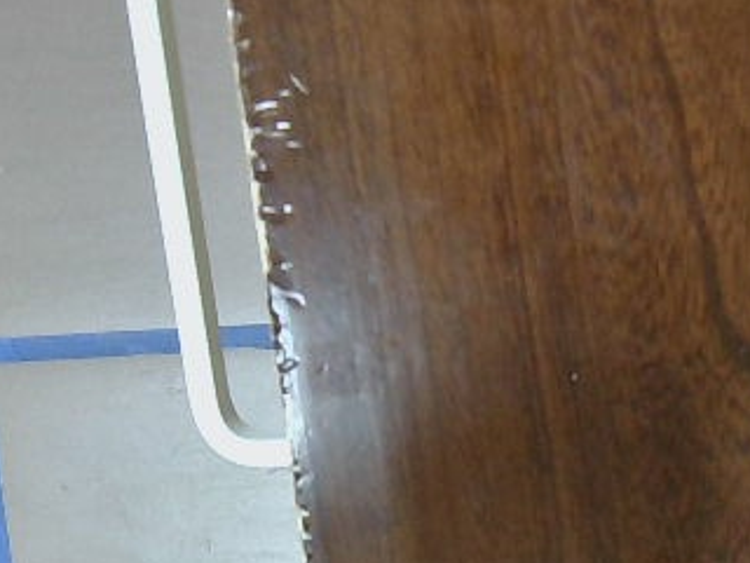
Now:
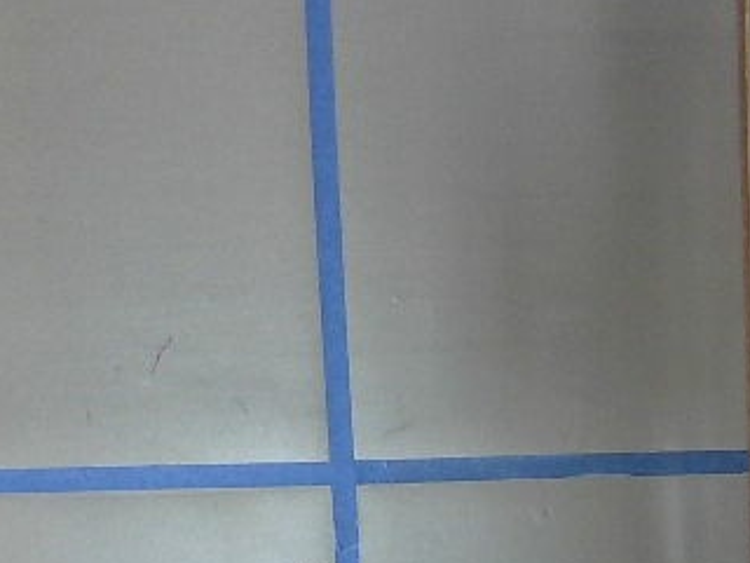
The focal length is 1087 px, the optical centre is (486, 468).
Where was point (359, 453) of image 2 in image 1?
out of view
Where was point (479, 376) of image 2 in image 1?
[95, 248]
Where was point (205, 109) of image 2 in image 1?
out of view
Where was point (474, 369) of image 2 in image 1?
[89, 241]
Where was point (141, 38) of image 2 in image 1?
out of view
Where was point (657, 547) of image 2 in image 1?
hidden
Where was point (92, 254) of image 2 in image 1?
out of view
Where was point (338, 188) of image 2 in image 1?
out of view
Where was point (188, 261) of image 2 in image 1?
out of view
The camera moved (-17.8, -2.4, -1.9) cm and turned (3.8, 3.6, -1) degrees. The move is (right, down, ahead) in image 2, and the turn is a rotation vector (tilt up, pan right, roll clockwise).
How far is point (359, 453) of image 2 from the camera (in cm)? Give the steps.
Match in image 1: out of view, so can't triangulate
Depth: about 44.6 cm
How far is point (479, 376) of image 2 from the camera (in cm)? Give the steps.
Match in image 1: (95, 248)
Lens distortion: small
Corrected for the turn = (95, 248) rotated by (-3.8, -3.6, 1) degrees = (24, 310)
Parallax in x = 24 - 479 = -455 px
Pixels from centre = 24 - 486 = -462 px
Depth = (focal length * move right - pixels from centre * move ahead) / parallax = (1087 * (-17.8) - (-462) * (-1.9)) / (-455) = (-19348.6 - 877.8) / (-455) = -20226.4 / (-455) = 44.5 cm
